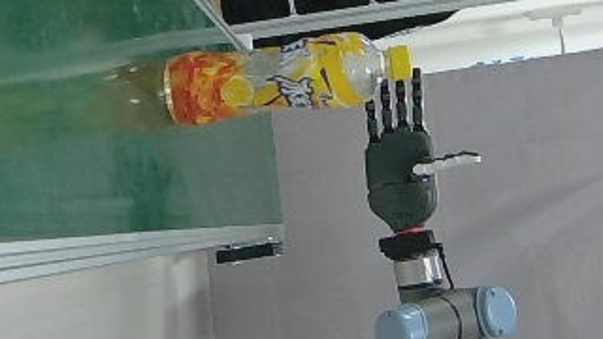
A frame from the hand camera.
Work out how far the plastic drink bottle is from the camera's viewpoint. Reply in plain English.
Around 31.6 inches.
